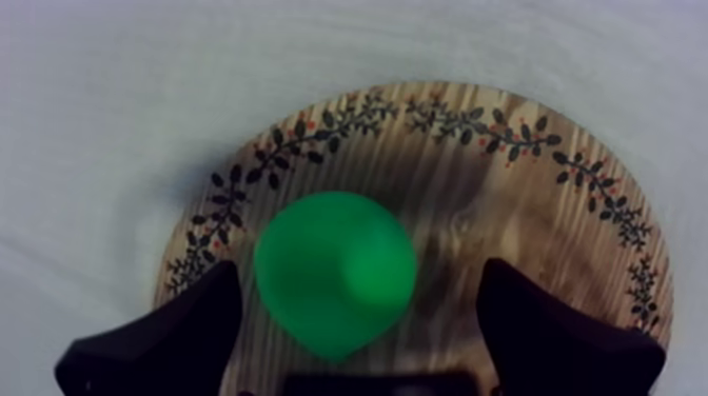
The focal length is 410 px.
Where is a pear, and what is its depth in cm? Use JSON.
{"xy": [334, 271], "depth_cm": 16.0}
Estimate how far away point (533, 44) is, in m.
0.203
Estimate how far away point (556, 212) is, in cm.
20.2
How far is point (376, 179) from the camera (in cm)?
20.7
